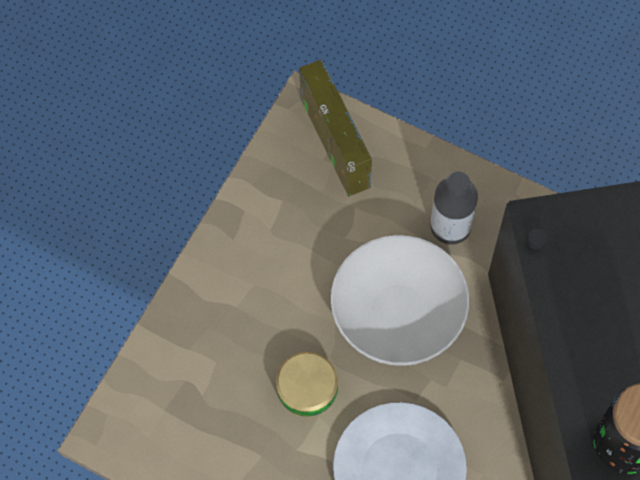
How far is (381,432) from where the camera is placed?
6.247 ft

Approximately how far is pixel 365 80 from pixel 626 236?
51.01 inches

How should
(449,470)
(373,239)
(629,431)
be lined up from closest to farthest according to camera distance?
(629,431)
(449,470)
(373,239)

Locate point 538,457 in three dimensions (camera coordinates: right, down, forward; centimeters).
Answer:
(28.6, 28.5, 182.5)

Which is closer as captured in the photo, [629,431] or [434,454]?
[629,431]

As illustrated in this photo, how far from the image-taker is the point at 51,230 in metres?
2.845

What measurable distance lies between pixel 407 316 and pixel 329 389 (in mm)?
164

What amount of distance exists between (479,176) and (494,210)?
0.059 m

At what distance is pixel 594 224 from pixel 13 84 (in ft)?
5.278

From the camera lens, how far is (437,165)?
2.070 meters

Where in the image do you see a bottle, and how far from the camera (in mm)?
(453, 209), 1919 mm

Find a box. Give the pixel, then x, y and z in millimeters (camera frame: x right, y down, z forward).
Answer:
(335, 128), at (22, -159, 1987)

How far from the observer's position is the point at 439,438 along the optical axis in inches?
74.58

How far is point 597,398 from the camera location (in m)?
1.673

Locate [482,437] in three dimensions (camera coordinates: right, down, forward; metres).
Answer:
(0.222, 0.270, 1.906)

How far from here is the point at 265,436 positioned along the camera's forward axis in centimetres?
191.1

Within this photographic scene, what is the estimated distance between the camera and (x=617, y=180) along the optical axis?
9.426 ft

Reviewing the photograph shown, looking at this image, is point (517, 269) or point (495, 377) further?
point (495, 377)

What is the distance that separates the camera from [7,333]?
2.758 m
